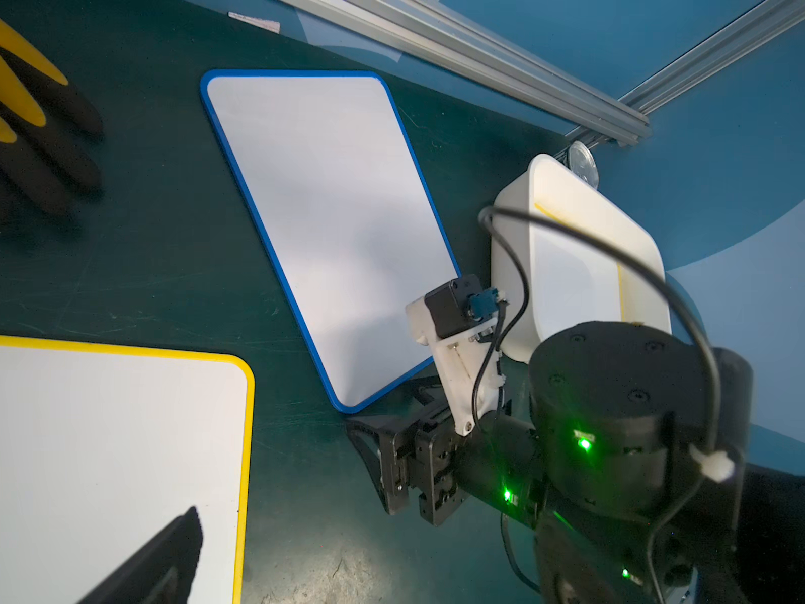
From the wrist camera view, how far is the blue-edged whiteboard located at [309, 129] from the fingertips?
Approximately 319 millimetres.

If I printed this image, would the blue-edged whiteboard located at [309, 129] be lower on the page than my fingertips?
No.

